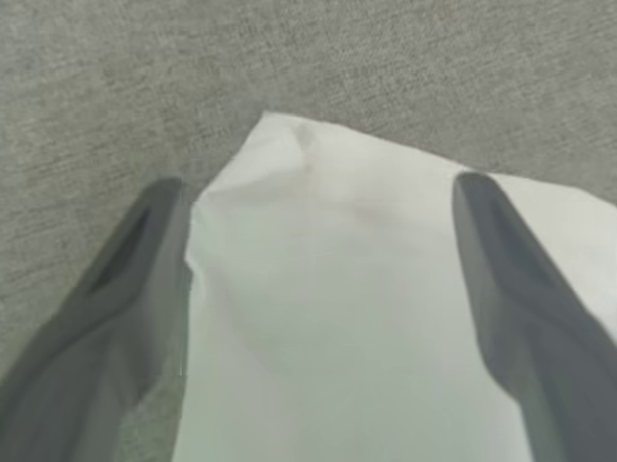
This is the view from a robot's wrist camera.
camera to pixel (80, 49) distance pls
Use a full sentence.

The camera is separated from pixel (80, 49) by 6.1 inches.

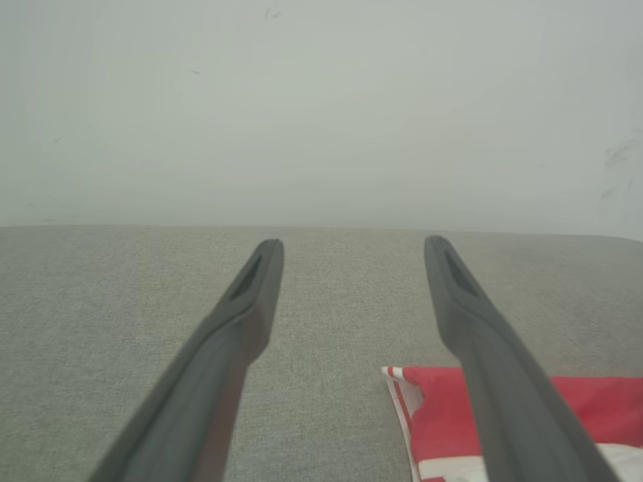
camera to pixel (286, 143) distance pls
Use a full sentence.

The camera is separated from pixel (286, 143) by 24.0 inches.

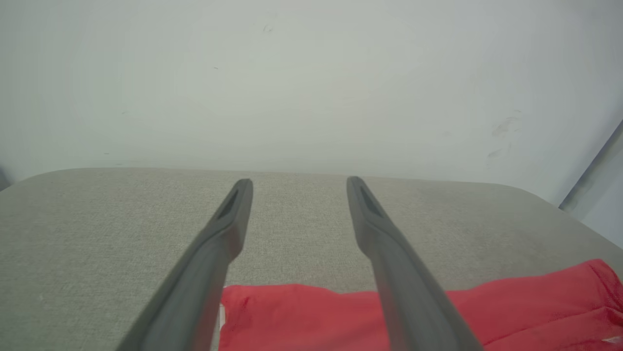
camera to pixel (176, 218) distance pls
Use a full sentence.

The camera is separated from pixel (176, 218) by 12.5 inches.

